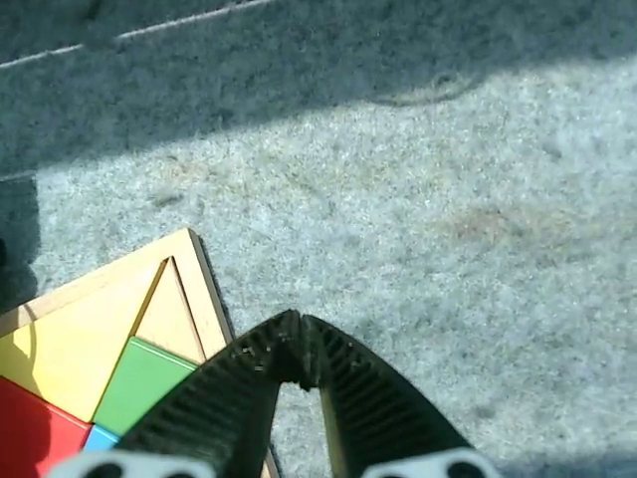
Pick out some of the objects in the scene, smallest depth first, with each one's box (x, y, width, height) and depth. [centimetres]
1. blue puzzle block: [84, 425, 34, 26], 17.4 cm
2. green puzzle block: [94, 337, 103, 98], 17.7 cm
3. red puzzle block: [0, 377, 90, 101], 17.8 cm
4. yellow triangle block: [135, 258, 70, 105], 18.0 cm
5. yellow triangle block: [0, 266, 157, 156], 18.4 cm
6. wooden tangram tray: [0, 229, 232, 246], 18.6 cm

